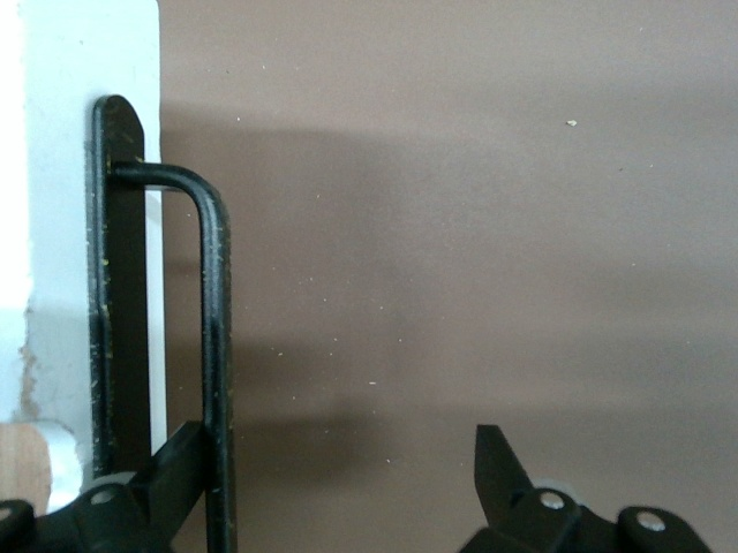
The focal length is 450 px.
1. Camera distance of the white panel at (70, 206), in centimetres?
12.9 centimetres or so.
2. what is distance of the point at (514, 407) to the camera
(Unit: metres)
I'd say 0.293 metres.
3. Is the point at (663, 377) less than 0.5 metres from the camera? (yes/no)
Yes
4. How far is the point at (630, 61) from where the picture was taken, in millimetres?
Approximately 291 millimetres.
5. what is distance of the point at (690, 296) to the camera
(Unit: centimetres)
It's about 29.5 centimetres away.
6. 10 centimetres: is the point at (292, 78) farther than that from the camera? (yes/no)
Yes
